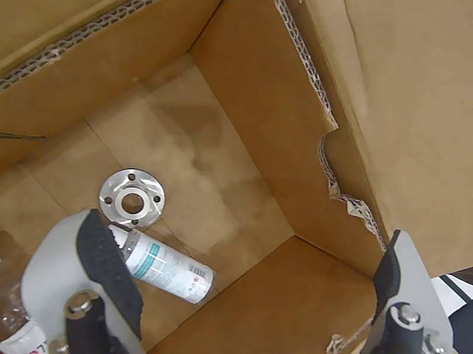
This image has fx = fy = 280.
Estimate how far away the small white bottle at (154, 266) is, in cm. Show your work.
Physical size ≈ 3.8 cm
Edge pixels: (147, 282), (166, 245)
Size in pixels = √((166 − 147)² + (282 − 245)²) = 42 px
Depth = focal length × physical size / size in pixels = 280 × 3.8 / 42 = 25.3 cm
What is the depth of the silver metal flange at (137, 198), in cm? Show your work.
Physical size ≈ 5.6 cm
Edge pixels: (100, 190), (163, 204)
Size in pixels = √((163 − 100)² + (204 − 190)²) = 65 px
Depth = focal length × physical size / size in pixels = 280 × 5.6 / 65 = 24.1 cm
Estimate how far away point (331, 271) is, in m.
0.278
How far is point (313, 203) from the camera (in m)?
0.254
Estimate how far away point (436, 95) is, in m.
0.150
